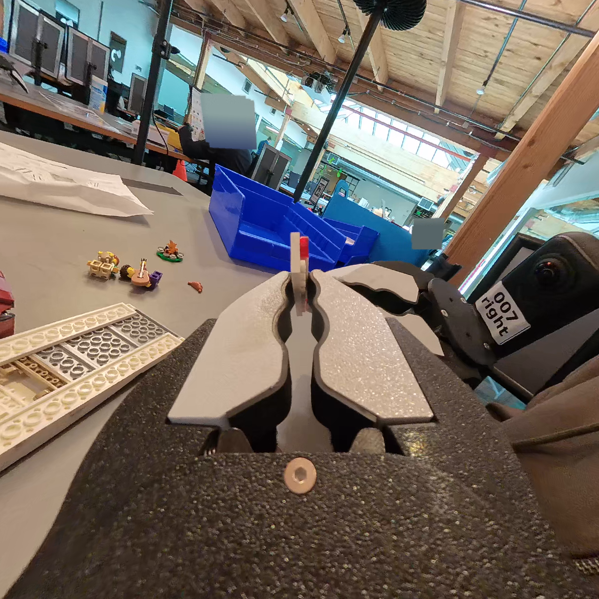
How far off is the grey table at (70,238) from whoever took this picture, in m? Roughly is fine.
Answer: 0.29m.
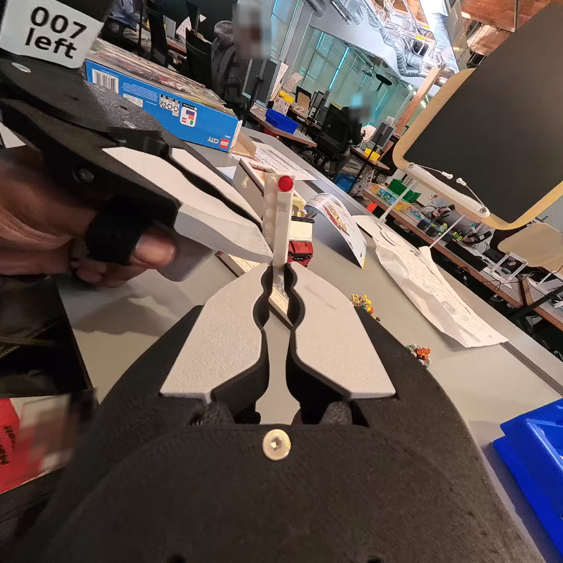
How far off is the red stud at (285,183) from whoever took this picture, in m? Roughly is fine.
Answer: 0.12m.
